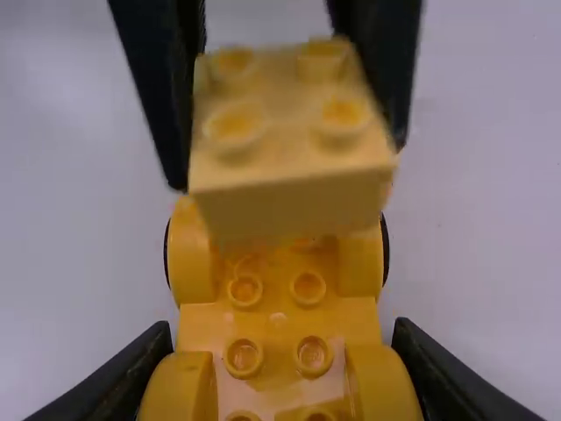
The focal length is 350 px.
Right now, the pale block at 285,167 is 2.3 in from the gripper tips.
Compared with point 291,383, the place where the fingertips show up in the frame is higher.
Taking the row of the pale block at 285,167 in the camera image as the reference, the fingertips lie below it.
